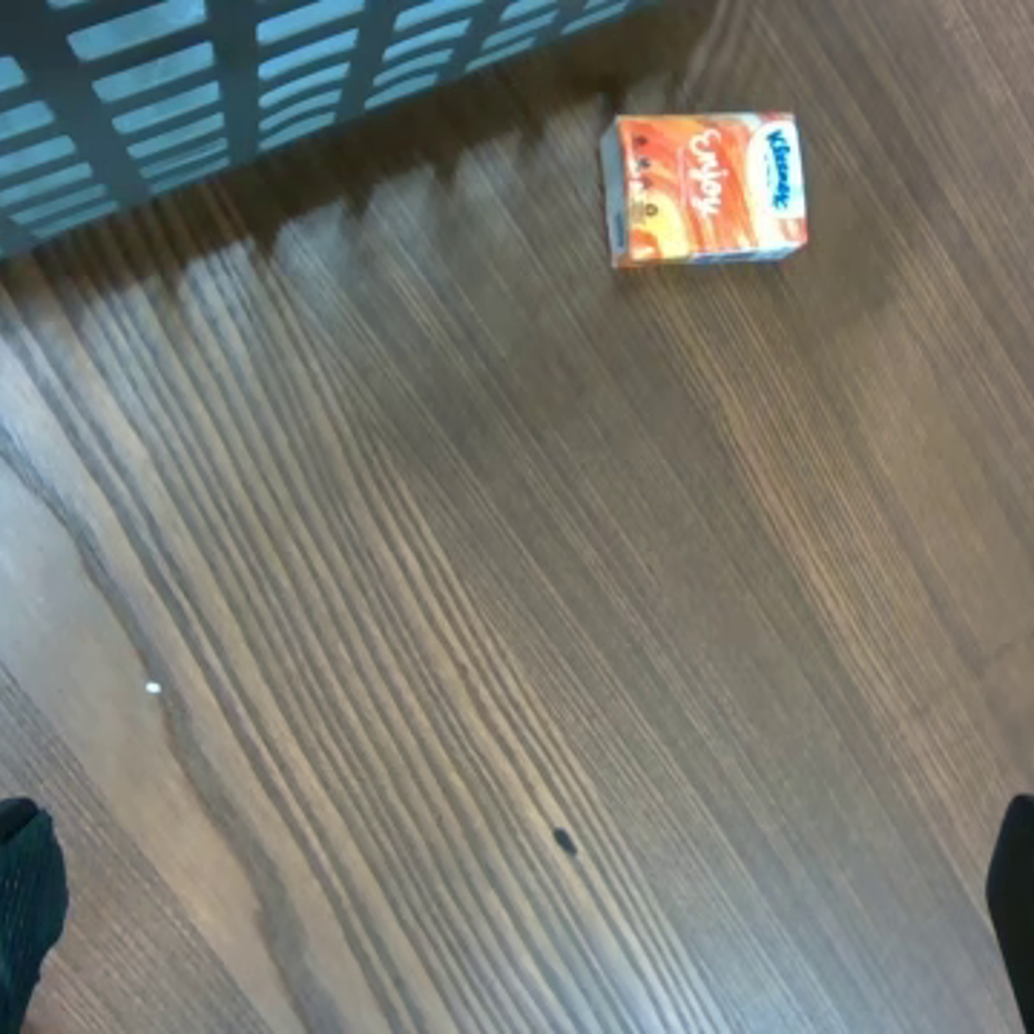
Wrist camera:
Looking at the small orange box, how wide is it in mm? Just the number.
53
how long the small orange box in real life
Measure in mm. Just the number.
76
